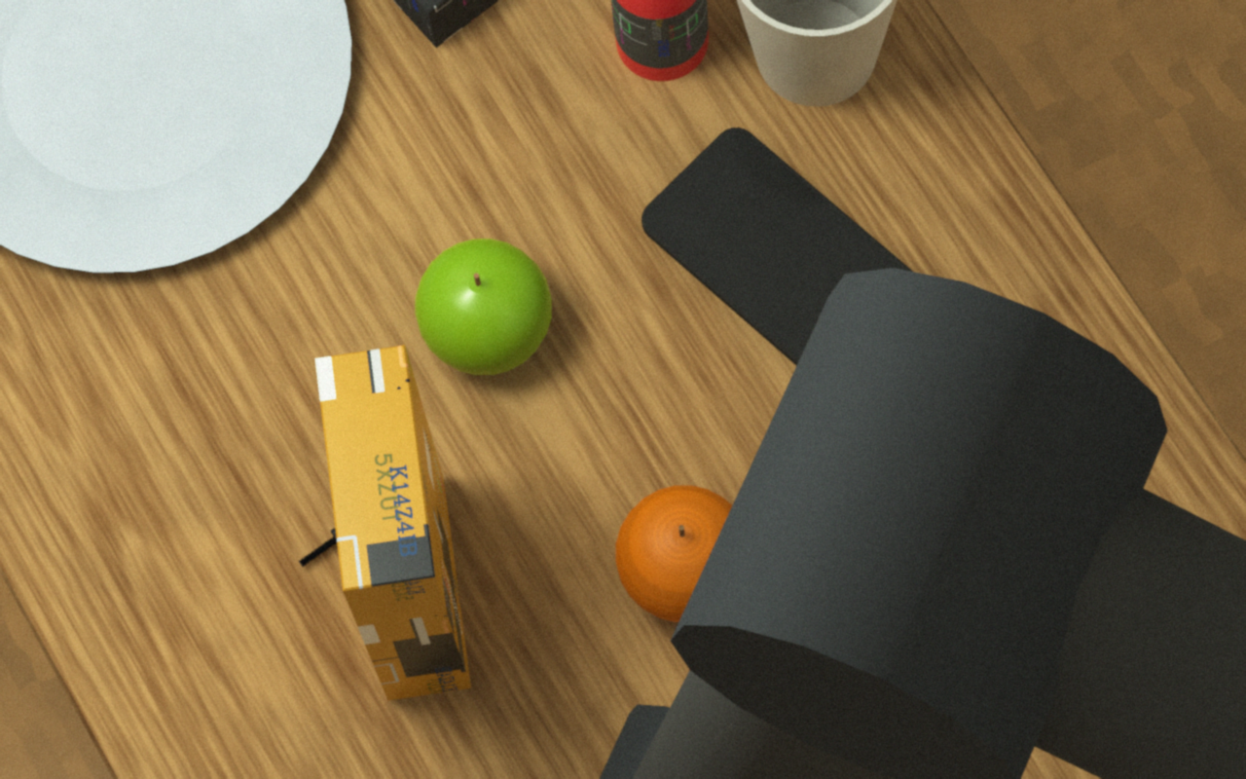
**Tell me the distance from the viewpoint to the bolt at (319, 549).**
5.5 ft

**i need the depth for the spot at (23, 519)**
5.6 ft

**In terms of distance to the camera, which is greater: the box at (392, 522) or the spot at (1138, 36)?**
the spot at (1138, 36)

**Please tell me whether the spot at (1143, 81) or the spot at (769, 316) is farther from the camera.**
the spot at (1143, 81)

**Is the spot at (920, 574) more remote from the camera than the spot at (637, 14)?**
nope

**Looking at this photo, what's the depth of the phone at (760, 238)?**
5.7 ft

